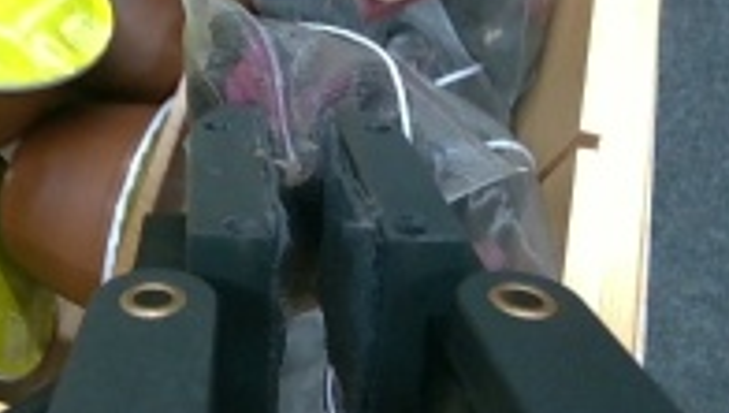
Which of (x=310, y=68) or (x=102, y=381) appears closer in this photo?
(x=102, y=381)

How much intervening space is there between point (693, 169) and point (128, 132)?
906 mm

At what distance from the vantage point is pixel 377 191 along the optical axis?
0.086m

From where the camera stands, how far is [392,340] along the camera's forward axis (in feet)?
0.267

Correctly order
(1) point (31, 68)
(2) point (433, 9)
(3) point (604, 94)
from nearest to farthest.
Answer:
1. (1) point (31, 68)
2. (3) point (604, 94)
3. (2) point (433, 9)

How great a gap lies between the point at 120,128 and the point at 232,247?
87 mm

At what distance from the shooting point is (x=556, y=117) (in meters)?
0.162

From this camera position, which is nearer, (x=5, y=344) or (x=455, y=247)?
(x=455, y=247)

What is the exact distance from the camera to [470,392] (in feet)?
0.235

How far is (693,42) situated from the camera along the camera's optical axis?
102.0 centimetres

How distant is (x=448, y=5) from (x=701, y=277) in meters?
0.827

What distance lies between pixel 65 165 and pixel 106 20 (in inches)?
1.16

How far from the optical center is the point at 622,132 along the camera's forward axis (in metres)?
0.148

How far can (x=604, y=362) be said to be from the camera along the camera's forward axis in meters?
0.068

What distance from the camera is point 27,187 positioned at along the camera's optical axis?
151 mm

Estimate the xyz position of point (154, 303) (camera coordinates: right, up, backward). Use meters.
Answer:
(-0.019, -0.009, -0.072)

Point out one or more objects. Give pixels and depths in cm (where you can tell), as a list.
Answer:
- open wooden tea box (604, 46): 15.4 cm
- clear mesh tea bag (325, 94)

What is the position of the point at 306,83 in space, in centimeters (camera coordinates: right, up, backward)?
(-0.9, 1.9, -12.6)
